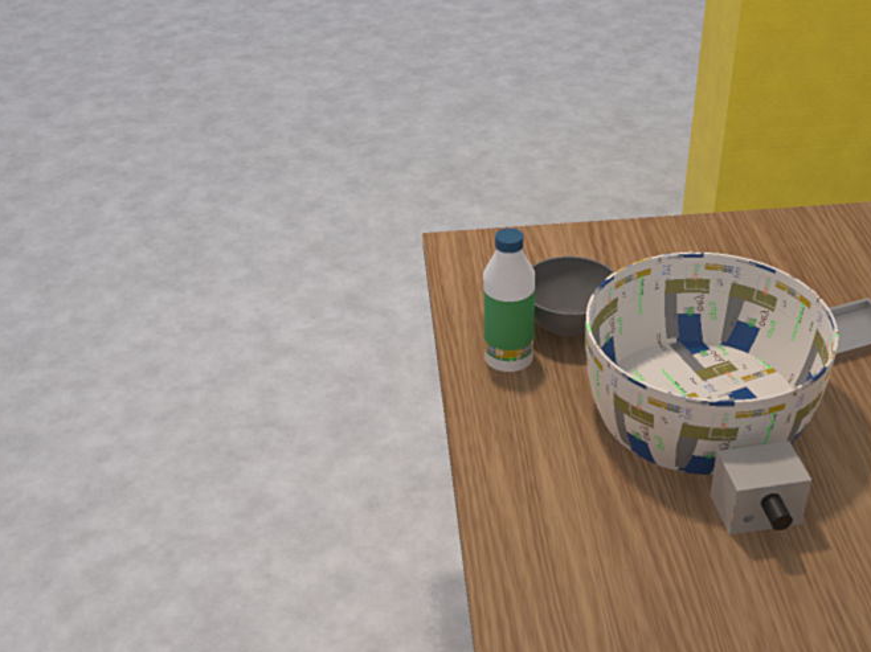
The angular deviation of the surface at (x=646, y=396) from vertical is 1 deg.
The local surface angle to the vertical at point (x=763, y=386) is 90 deg.
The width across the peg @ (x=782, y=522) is 2.0 cm.
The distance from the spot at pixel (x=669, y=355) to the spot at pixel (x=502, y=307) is 21.0 cm.
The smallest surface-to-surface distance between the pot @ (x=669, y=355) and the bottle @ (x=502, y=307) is 6.8 cm.
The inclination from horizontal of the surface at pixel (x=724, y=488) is 90 deg.
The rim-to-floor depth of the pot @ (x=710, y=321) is 11.1 cm.
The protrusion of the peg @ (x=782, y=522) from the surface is 2.9 cm.
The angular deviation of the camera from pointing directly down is 53 deg.
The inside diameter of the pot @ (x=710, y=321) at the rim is 24.9 cm.
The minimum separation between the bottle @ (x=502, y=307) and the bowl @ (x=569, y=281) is 0.5 cm.
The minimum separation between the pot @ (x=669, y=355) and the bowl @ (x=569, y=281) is 1.4 cm.
